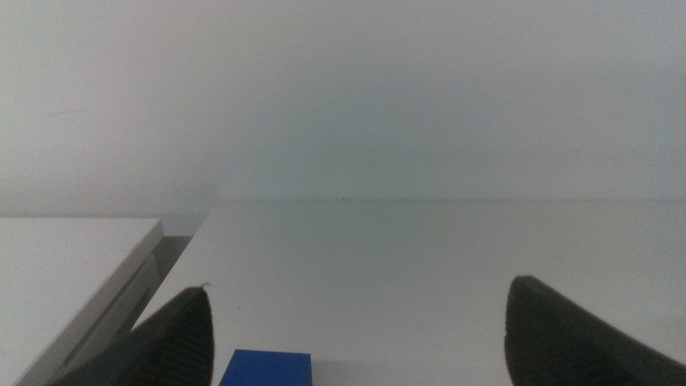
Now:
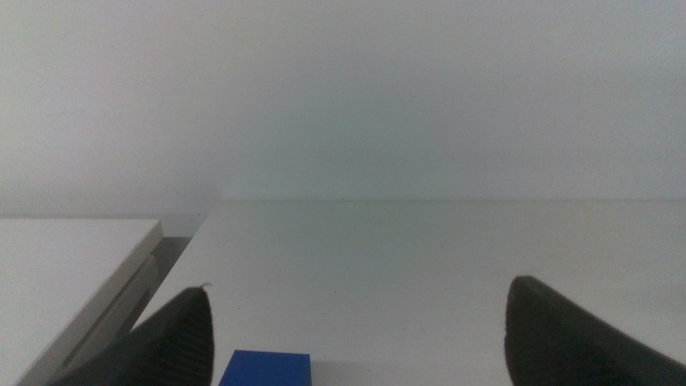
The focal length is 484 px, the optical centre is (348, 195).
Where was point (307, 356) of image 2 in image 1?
[308, 356]
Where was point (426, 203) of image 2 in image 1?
[427, 202]
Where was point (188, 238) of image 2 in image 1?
[188, 237]
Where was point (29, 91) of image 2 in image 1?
[29, 90]
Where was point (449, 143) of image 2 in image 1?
[450, 142]
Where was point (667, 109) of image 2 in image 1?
[669, 109]
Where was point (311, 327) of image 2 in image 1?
[312, 327]
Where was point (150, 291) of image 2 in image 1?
[150, 290]
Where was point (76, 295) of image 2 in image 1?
[76, 294]
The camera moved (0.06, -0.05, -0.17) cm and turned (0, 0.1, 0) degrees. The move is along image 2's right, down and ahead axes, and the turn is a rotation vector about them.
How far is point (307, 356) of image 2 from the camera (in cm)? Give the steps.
Match in image 1: (308, 356)
Lens distortion: small
Without the rotation = (308, 356) rotated by (0, -0.1, 0) degrees = (307, 356)
Disparity in x = 307 - 307 = 0 px, too small to triangulate
Estimated depth ≈ 31.1 cm
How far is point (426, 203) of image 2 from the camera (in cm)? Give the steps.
Match in image 1: (427, 202)
Lens distortion: small
Without the rotation = (427, 202) rotated by (0, -0.1, 0) degrees = (426, 202)
Disparity in y = 202 - 203 = -1 px, too small to triangulate
Estimated depth ≈ 65.2 cm
